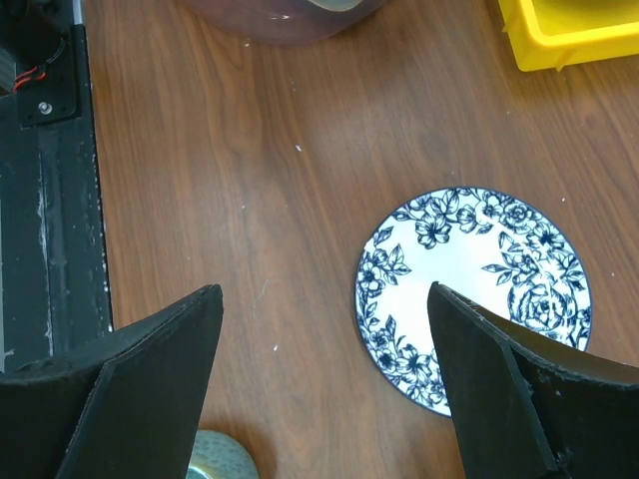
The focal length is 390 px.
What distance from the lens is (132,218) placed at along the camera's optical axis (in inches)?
16.73

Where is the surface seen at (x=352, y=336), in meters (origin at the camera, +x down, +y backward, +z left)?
(0.089, -0.383, -0.025)

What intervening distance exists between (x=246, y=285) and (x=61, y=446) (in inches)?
13.39

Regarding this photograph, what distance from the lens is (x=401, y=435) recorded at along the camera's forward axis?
36.1 cm

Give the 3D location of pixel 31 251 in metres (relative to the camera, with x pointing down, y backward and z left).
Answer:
(0.007, -0.418, 0.319)

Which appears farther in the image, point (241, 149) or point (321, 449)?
point (241, 149)

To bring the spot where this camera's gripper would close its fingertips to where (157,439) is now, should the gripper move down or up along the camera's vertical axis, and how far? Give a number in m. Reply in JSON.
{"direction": "down", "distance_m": 0.028}

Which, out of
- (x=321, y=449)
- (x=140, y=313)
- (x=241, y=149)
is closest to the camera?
(x=321, y=449)

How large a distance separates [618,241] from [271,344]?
1.180 feet

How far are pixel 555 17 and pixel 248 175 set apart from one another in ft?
1.289

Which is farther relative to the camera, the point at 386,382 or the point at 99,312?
the point at 99,312

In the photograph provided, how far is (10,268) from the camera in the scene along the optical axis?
41.5cm

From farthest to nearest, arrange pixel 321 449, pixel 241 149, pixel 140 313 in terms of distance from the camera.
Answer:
1. pixel 241 149
2. pixel 140 313
3. pixel 321 449

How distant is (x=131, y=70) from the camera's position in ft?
1.532

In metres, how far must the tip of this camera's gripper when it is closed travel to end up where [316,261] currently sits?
0.252

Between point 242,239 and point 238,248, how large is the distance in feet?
0.034

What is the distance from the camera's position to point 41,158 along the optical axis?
442 mm

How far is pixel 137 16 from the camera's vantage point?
484mm

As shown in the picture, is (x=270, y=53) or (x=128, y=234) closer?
(x=128, y=234)

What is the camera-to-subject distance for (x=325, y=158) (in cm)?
42.5

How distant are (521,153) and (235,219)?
0.311 m

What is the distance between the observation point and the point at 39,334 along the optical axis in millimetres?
397

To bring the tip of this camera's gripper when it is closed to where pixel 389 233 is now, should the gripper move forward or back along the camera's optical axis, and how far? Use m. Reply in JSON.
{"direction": "forward", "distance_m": 0.234}

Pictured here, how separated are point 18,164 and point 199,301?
0.458 m

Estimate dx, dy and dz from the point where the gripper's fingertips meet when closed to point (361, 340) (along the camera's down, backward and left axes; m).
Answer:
(0.074, -0.231, -0.035)

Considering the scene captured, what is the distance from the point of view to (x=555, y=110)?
42.1 centimetres

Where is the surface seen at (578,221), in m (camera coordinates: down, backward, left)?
(-0.025, -0.393, -0.254)
